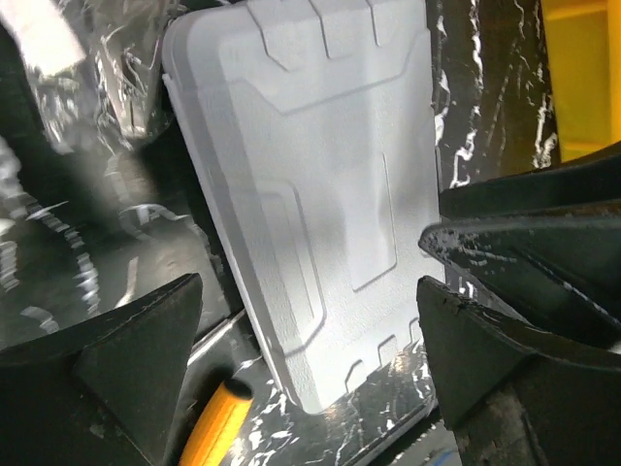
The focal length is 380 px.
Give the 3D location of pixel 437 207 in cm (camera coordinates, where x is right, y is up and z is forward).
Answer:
(6.9, 1.6, 20.7)

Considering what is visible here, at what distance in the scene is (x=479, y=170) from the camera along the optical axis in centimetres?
30.5

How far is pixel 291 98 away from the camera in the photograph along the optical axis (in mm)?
139

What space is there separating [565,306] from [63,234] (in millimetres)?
205

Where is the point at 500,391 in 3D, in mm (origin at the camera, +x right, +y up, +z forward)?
(42, -34, 83)

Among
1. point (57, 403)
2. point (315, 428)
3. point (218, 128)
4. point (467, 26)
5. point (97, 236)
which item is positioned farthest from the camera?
point (315, 428)

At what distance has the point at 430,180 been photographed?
0.647 ft

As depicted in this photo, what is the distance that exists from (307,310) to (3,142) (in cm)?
13.3

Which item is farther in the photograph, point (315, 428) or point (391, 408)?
point (391, 408)

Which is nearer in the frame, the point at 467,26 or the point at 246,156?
the point at 246,156

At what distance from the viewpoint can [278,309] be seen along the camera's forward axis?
0.165 m

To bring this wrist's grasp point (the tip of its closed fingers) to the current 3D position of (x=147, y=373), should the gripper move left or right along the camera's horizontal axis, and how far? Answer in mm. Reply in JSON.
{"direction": "left", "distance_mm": 42}

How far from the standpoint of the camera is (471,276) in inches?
6.48

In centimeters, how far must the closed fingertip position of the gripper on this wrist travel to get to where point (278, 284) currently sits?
1.7

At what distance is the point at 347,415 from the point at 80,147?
259mm

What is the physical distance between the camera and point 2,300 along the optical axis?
146 millimetres

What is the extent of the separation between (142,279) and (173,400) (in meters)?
0.073

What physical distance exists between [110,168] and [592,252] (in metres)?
0.191

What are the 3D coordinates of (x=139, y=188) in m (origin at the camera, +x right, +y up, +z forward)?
(-0.075, 0.021, 0.164)

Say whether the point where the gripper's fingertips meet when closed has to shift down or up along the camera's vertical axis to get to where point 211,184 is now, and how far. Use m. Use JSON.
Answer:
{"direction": "up", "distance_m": 0.039}

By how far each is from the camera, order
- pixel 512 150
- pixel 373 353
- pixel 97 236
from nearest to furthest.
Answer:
pixel 97 236, pixel 373 353, pixel 512 150

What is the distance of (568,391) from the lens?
61 millimetres

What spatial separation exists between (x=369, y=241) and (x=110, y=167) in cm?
11.9

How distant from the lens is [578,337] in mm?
153

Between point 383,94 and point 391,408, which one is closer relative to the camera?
point 383,94

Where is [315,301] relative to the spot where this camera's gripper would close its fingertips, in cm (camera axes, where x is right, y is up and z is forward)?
(0.4, -1.1, 2.6)

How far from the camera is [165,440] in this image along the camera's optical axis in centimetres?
11.5
